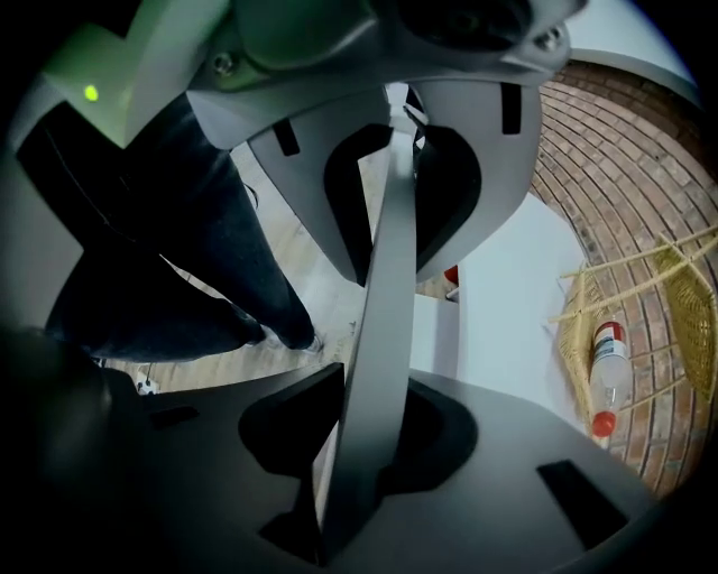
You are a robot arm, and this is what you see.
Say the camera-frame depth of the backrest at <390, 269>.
From where the picture was taken, the backrest at <390, 269> is about 7.5 centimeters away.

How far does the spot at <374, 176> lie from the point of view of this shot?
The image puts the spot at <374, 176> at a depth of 144.8 centimeters.

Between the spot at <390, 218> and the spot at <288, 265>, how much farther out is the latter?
The range offset of the spot at <288, 265> beyond the spot at <390, 218> is 87.3 centimeters.

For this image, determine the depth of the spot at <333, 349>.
The camera sees the spot at <333, 349> at a depth of 81.5 centimeters.

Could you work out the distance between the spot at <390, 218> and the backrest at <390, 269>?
A string stretched from the spot at <390, 218> to the backrest at <390, 269> would measure 2.9 centimeters.

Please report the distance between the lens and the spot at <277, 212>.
The z-distance from the camera to the spot at <277, 212> is 110.6 centimeters.

